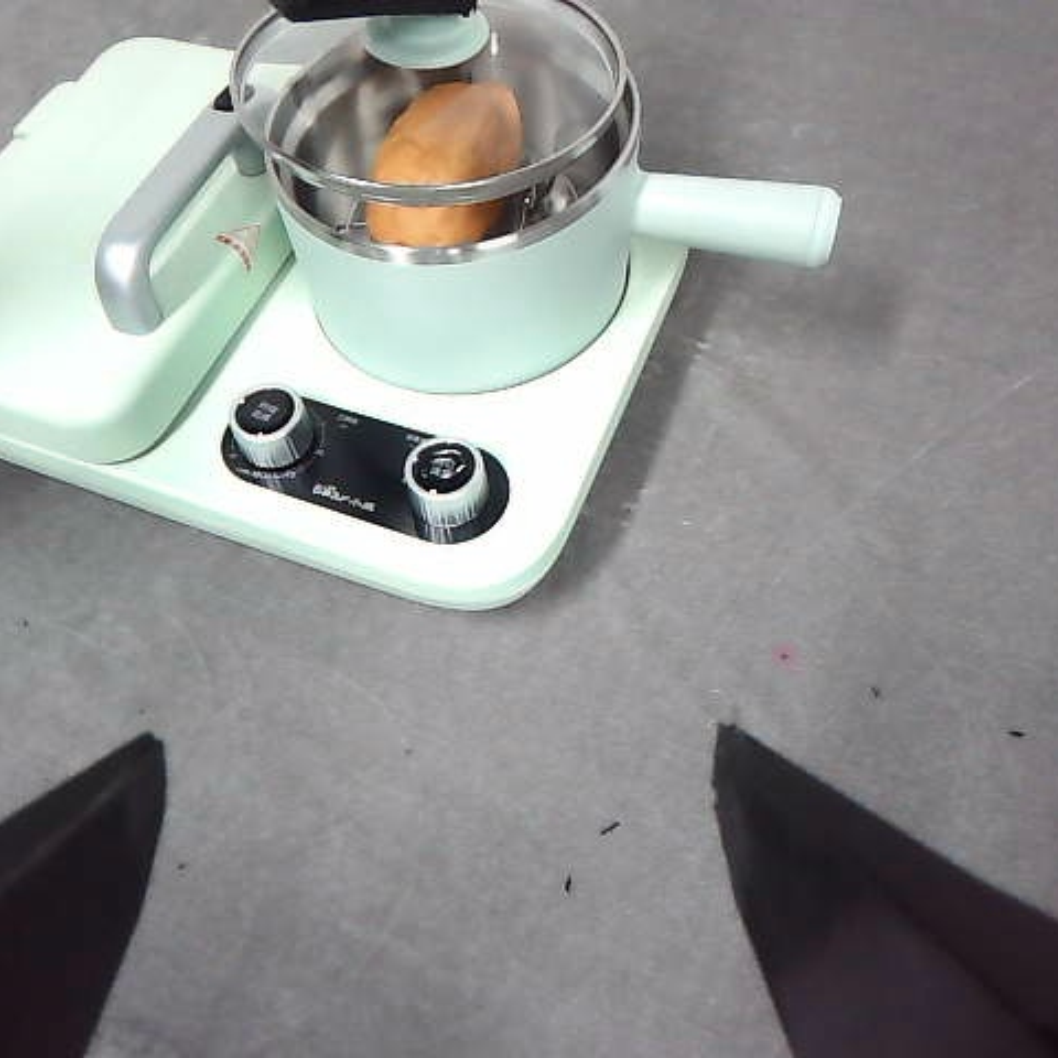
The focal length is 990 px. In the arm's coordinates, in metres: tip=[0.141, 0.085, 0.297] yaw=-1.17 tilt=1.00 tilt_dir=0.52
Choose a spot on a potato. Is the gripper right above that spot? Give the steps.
Potato: pixel (446, 155)
Going straight down, the gripper lands: below the picture
Error right in the picture: about -0.022 m
Error up in the picture: about 0.318 m
Picture right, in the arm's axes = (cos(yaw), sin(yaw)) = (cos(-1.17), sin(-1.17)) = (0.390, -0.921)
Picture up, in the arm's axes = (-sin(yaw), cos(yaw)) = (0.921, 0.390)
Move = error right * picture right + error up * picture up = -0.022 * (0.390, -0.921) + 0.318 * (0.921, 0.390) = (0.284, 0.144) m
Goal = tip + move = (0.141, 0.085) + (0.284, 0.144) = (0.425, 0.229) m
Distance to move = sqrt(0.284^2 + 0.144^2) = 0.318 m
Lined up (within 0.02 m)? 0.318 >= 0.02, so no
